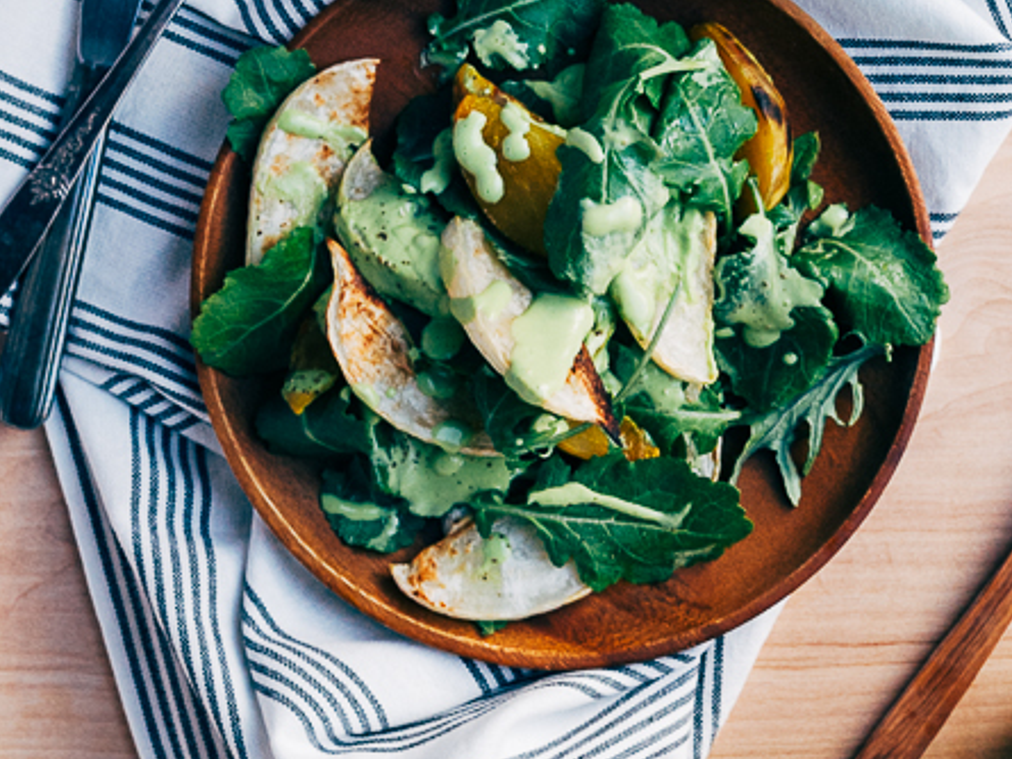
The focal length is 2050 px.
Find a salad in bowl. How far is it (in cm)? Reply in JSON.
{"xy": [549, 292], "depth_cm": 51.8}
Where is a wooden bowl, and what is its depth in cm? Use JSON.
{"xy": [774, 526], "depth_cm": 55.9}
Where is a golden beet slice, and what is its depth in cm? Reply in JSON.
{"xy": [762, 107], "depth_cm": 53.9}
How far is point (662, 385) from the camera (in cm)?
52.9
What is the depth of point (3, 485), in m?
0.596
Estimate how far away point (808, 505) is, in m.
0.558
